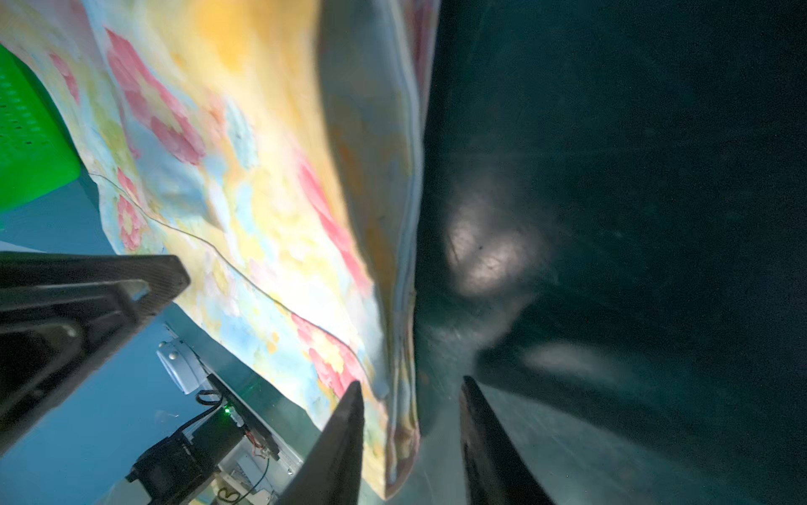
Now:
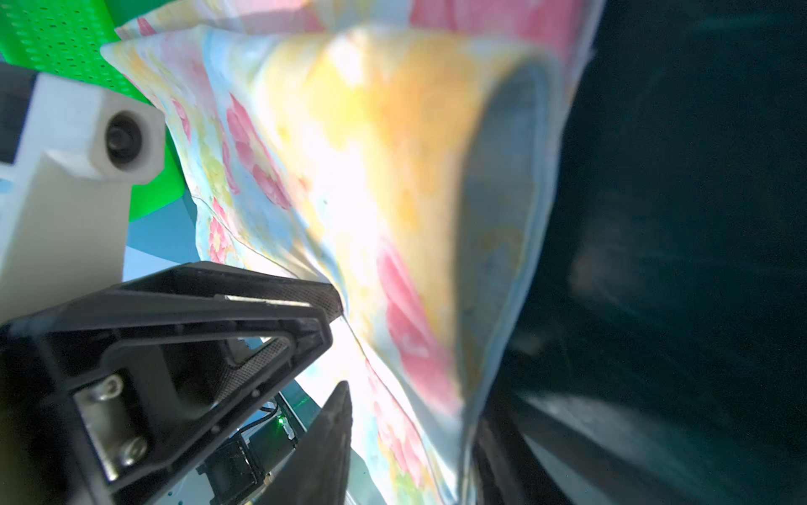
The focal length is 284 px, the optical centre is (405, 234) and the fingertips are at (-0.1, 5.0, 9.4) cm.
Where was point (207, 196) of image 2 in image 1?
[109, 169]
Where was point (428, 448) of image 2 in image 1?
[364, 362]
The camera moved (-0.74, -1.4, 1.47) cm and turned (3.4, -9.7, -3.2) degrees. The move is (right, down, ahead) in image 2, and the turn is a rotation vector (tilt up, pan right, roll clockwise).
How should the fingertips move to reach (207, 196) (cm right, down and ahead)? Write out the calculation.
In image 1: (109, 169)
Lens distortion: small, but non-square pixels can throw off triangulation
Depth by eye ~ 20.8 cm
Right of the camera ~ -14.6 cm
Down from the camera ~ -2.6 cm
From the fingertips = (right, down, depth) - fingertips = (-14.6, -2.6, 20.8) - (-0.1, 5.0, 9.4) = (-14.5, -7.6, 11.4) cm
If I closed now, would that point be between the fingertips? no
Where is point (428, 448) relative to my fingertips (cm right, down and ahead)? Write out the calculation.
In image 1: (364, 362)
Lens distortion: small
Without the rotation = (364, 362) rotated by (-3.4, 9.7, 3.2) degrees = (404, 380)
Disparity in y = 380 - 448 = -68 px
Pixels from centre = 380 - 234 = 146 px
Depth = (focal length * move down - pixels from centre * move ahead) / disparity = (284 * (-1.4) - 146 * 1.47) / (-68) = (-397.6 - 214.62) / (-68) = -612.22 / (-68) = 9.0 cm
Right of the camera ~ 0.7 cm
Down from the camera ~ 6.4 cm
From the fingertips = (right, down, depth) - fingertips = (0.7, 6.4, 9.0) - (-0.1, 5.0, 9.4) = (0.8, 1.4, -0.4) cm
If I closed now, would that point be between the fingertips? maybe
